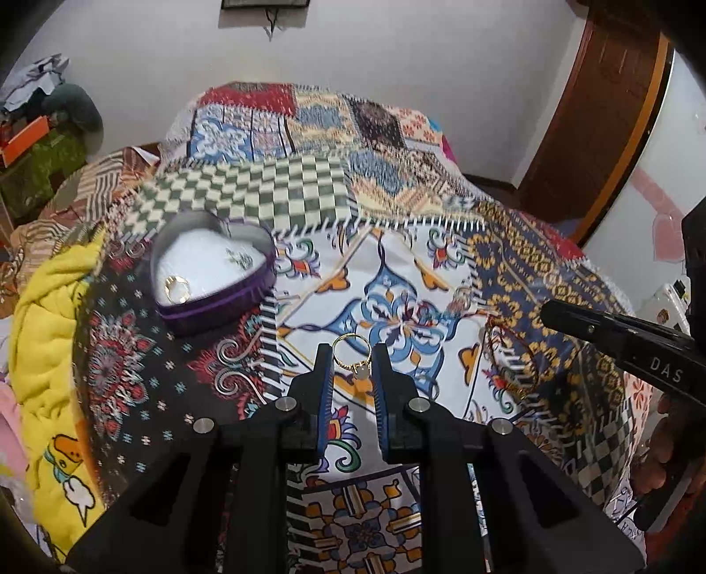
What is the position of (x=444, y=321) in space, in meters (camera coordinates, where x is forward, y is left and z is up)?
(0.220, -0.076, -0.031)

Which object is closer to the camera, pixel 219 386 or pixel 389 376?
pixel 389 376

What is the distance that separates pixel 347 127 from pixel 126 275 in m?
0.570

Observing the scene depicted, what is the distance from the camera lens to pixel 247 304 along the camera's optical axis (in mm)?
180

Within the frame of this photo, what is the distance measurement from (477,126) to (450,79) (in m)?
0.429

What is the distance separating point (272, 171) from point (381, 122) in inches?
19.63

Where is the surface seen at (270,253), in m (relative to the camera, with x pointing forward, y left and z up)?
(0.187, 0.060, 0.022)

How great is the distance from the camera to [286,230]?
0.799 ft

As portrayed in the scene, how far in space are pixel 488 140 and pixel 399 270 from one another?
6.483 feet

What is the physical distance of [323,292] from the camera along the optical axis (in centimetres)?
21.1

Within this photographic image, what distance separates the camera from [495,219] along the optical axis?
12.79 inches

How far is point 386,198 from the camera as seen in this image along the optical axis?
0.946 ft

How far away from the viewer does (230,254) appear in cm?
19.1

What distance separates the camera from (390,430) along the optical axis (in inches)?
2.78

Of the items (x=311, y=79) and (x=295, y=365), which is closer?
(x=295, y=365)

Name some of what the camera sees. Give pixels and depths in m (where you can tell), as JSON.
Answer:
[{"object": "purple heart tin", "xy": [212, 278], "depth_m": 0.171}, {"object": "red cord bracelet", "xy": [512, 357]}, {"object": "patchwork bedspread", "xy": [441, 282], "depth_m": 0.246}, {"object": "gold ring", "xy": [351, 356]}]

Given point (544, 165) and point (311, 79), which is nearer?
point (311, 79)

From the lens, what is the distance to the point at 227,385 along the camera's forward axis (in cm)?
14.2
